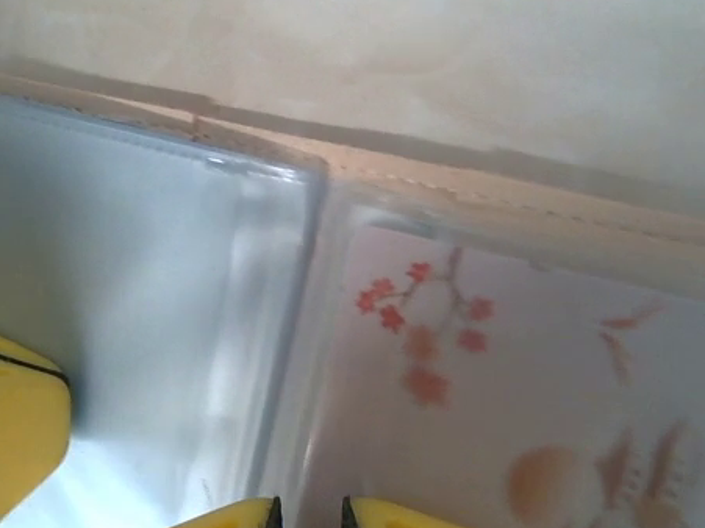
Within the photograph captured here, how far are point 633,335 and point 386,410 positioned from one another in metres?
0.037

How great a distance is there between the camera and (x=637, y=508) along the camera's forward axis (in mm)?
88

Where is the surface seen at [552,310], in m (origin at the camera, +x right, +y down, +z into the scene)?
(0.028, 0.007, 0.090)

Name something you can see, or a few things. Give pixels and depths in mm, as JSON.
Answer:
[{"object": "blossom-printed sheet", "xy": [513, 430], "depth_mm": 92}]

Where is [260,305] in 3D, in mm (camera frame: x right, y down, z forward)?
(-15, 7, 102)

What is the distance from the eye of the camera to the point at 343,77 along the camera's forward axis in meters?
0.096

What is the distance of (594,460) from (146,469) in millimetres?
77

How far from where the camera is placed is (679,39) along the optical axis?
3.29 inches

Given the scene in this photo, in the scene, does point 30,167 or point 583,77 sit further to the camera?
point 30,167

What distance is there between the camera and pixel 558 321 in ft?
0.294

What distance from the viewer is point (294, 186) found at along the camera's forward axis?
0.099m

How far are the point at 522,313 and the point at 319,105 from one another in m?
0.044

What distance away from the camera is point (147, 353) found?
0.357 ft

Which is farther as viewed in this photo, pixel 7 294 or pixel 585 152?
pixel 7 294

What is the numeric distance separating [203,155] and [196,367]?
0.037m

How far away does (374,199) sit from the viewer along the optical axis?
0.314 ft

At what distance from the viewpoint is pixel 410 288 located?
95mm
